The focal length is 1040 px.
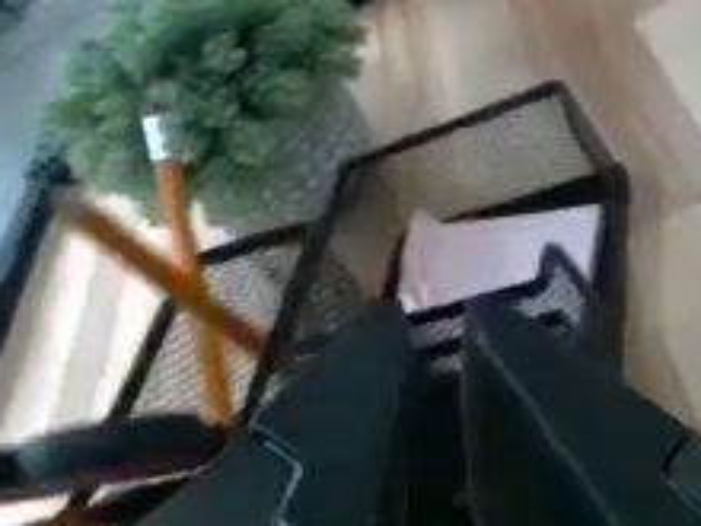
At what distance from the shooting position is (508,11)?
56.9cm

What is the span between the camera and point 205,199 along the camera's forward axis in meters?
0.467

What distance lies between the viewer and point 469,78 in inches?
21.17

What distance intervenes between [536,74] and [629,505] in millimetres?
454

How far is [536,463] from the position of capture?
0.252 ft

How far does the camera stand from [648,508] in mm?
65

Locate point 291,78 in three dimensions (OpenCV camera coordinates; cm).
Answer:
(-2.6, -8.3, 45.5)

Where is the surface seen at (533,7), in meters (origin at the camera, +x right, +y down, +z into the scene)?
(0.099, -0.139, 0.551)

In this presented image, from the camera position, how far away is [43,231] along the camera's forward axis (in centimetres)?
73.8

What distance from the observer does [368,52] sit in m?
0.640

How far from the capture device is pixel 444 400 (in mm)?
344

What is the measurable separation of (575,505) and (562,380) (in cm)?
1.7

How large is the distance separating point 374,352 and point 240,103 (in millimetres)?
379

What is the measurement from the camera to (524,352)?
3.59 inches

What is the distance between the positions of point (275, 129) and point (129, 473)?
270mm

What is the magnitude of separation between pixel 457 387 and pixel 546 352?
0.254m

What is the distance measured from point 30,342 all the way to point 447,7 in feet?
1.055

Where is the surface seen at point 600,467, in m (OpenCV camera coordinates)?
(0.017, 0.013, 0.070)
